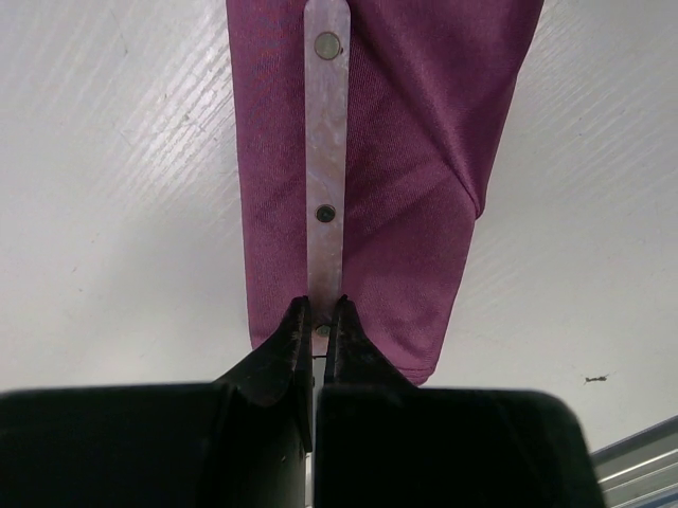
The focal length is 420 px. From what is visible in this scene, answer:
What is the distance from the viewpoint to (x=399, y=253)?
15.7 centimetres

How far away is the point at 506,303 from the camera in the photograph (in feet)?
0.643

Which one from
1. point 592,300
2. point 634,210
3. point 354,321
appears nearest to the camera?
point 354,321

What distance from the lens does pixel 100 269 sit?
178mm

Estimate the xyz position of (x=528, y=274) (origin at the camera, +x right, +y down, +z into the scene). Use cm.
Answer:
(8.4, 0.7, 18.6)

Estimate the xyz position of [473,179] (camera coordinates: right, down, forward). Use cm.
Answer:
(4.4, -2.7, 14.0)

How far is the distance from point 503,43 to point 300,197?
76 millimetres

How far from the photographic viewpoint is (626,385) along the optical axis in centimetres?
23.5

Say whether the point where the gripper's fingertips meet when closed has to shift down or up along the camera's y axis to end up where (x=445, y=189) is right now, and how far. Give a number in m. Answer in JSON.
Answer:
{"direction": "up", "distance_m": 0.040}

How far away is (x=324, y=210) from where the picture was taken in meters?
0.122

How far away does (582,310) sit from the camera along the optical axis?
200 mm

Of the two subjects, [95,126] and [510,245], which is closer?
[95,126]

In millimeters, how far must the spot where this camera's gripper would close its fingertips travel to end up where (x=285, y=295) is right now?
25

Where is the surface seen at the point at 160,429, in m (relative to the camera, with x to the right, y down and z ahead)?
(-0.014, 0.013, 0.032)

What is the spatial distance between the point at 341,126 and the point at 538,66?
75 millimetres

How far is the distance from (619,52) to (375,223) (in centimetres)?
9.7

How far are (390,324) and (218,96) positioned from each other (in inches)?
4.25

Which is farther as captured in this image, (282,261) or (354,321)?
(282,261)

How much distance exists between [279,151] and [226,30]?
40mm

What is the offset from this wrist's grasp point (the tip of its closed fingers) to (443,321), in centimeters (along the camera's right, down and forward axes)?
(4.9, 1.0, 2.6)

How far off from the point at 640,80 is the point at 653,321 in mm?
126

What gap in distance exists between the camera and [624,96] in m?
0.142

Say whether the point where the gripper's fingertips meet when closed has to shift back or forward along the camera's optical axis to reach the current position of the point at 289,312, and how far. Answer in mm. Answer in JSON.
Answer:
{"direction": "back", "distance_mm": 26}

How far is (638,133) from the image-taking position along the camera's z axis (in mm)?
150

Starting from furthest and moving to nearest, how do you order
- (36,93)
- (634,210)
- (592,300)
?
(592,300) → (634,210) → (36,93)

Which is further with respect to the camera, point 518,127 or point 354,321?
point 518,127

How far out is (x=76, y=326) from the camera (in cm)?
19.7
